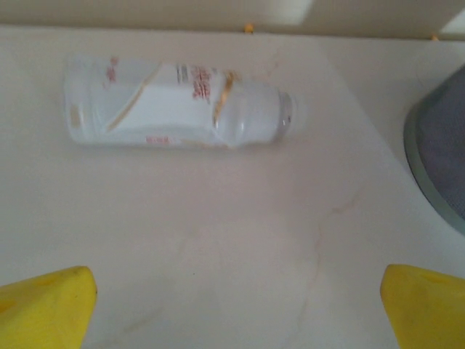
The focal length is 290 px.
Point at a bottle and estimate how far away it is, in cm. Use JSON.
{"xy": [178, 105], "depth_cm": 21.3}
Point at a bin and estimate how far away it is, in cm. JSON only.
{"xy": [444, 160], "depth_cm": 29.5}
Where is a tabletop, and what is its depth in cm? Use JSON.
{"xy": [217, 241], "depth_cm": 24.5}
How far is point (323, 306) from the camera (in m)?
0.25
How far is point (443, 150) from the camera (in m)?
0.30
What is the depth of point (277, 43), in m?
0.35
